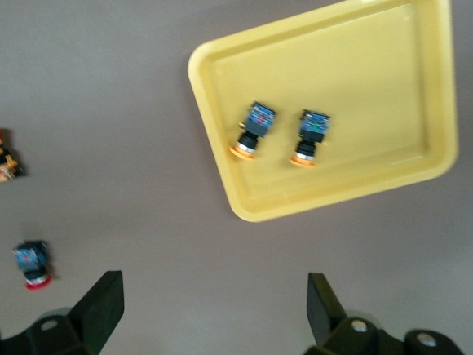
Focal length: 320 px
Prompt: What's the distance between the gripper's fingertips and the yellow tray at (365, 60)?
A) 49.9 in
B) 14.9 in
C) 27.3 in
Response: B

